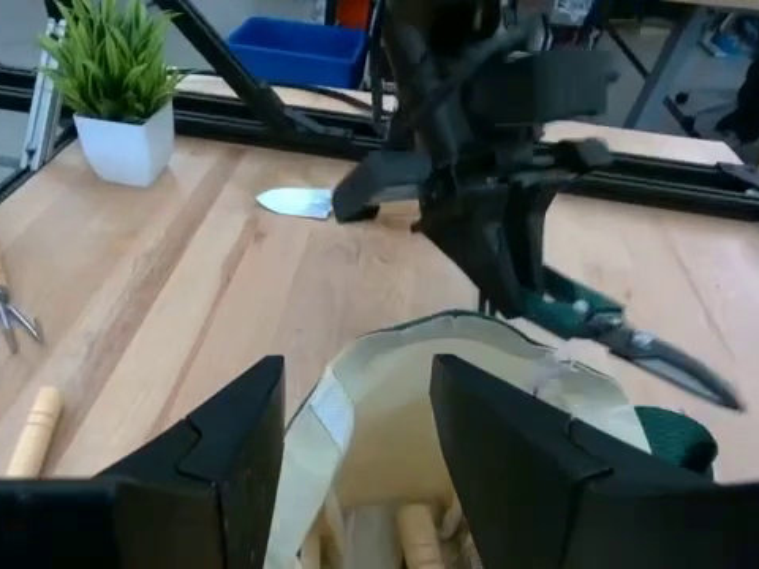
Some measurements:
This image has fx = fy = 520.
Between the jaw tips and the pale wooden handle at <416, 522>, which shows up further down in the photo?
In the photo, the pale wooden handle at <416, 522> appears further down.
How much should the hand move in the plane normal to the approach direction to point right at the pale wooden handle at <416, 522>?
Move the gripper 40 mm to the right and 133 mm down.
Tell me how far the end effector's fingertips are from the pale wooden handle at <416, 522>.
I estimate 168 mm.
